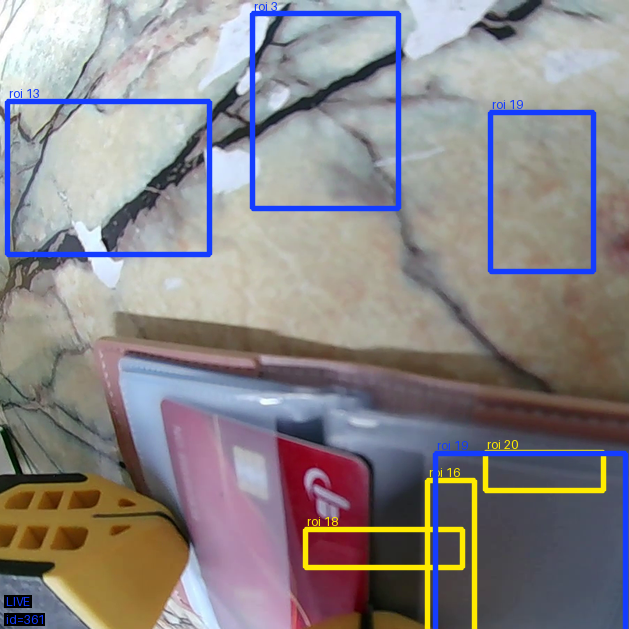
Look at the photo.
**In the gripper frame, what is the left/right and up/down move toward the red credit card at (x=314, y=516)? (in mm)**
left 13 millimeters / up 15 millimeters

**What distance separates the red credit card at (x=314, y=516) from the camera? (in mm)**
91 millimeters

